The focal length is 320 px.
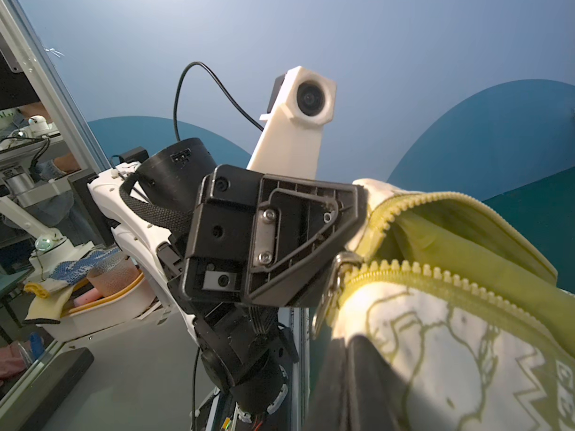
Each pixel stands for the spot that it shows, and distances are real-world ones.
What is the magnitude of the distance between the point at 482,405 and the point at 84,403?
0.69 metres

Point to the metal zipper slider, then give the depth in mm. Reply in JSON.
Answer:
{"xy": [338, 273], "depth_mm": 120}

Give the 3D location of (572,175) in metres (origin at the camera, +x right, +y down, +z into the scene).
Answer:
(0.583, -0.073, 0.553)

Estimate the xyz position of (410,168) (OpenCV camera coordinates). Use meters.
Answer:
(0.275, -0.098, 0.660)

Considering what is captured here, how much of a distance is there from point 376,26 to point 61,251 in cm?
116.1

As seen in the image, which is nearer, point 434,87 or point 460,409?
point 460,409

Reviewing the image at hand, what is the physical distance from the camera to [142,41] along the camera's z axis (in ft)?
1.94

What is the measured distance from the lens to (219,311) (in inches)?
15.07

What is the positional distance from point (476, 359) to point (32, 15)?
0.79 metres

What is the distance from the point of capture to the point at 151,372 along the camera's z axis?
2.014ft

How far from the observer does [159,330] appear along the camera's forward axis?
70.5 cm

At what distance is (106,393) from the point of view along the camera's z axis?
617 mm

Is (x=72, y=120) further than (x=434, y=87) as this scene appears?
Yes

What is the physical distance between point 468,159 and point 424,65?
0.22 metres

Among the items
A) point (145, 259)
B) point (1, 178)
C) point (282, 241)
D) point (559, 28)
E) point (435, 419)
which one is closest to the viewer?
point (435, 419)

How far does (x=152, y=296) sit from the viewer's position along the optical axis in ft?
2.62

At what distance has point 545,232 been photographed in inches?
18.66

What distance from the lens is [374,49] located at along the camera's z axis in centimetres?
56.6
